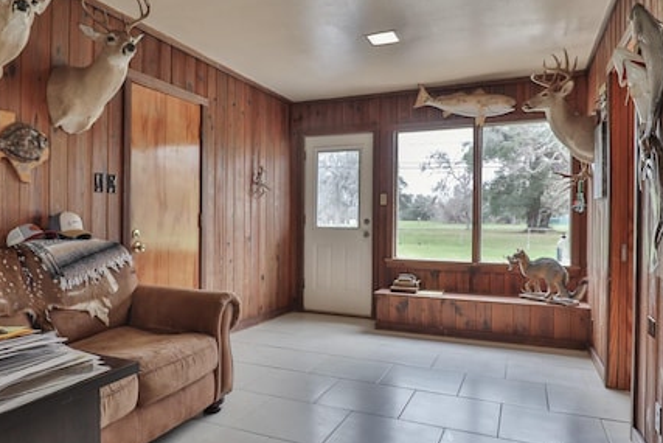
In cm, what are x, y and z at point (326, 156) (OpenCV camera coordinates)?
(-8, -79, 597)

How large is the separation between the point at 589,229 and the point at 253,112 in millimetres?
3427

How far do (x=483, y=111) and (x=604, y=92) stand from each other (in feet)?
4.92

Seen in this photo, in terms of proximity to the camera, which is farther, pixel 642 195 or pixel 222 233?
pixel 222 233

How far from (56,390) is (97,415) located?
0.15m

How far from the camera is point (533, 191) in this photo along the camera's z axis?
5205 mm

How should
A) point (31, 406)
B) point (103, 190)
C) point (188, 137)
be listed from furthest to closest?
point (188, 137)
point (103, 190)
point (31, 406)

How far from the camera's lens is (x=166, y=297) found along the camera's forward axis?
2.92 meters

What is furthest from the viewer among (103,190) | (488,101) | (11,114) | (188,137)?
(488,101)

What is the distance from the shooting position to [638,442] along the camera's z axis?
2.56 m

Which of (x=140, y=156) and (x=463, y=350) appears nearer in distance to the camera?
(x=140, y=156)

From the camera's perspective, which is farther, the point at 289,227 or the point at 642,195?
the point at 289,227

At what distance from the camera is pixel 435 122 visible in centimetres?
550

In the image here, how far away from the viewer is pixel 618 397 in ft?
11.1

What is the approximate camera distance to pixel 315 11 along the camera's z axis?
11.0 feet

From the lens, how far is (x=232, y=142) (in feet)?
15.7

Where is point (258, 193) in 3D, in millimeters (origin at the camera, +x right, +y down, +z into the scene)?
(-802, -304, 5265)

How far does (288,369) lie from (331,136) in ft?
10.1

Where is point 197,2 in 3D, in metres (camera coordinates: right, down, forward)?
(-0.88, -1.44, 3.15)

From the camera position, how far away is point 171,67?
12.7 feet

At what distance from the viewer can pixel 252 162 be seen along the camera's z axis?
515cm

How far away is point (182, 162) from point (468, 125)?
307 centimetres

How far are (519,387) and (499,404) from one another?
1.35 ft
